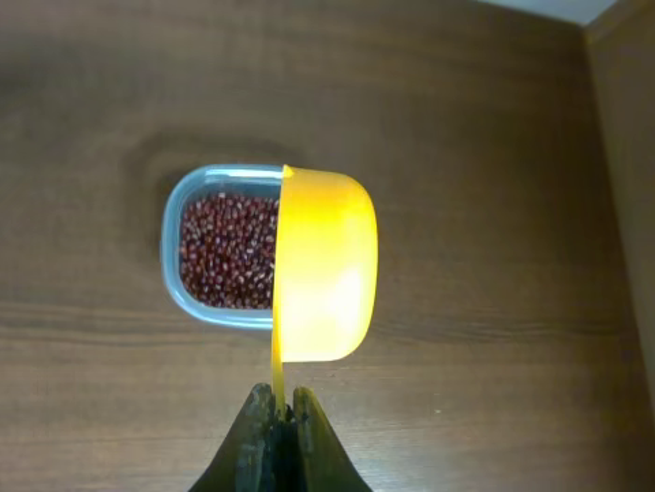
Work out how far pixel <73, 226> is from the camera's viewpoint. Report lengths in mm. About 348 mm
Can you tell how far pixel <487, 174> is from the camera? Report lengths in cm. About 52.1 cm
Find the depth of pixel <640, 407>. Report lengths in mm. About 523 mm
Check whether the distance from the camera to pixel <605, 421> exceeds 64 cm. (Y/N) N
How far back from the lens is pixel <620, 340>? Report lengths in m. About 0.535 m
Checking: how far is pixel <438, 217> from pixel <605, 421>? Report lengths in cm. About 28.4 cm
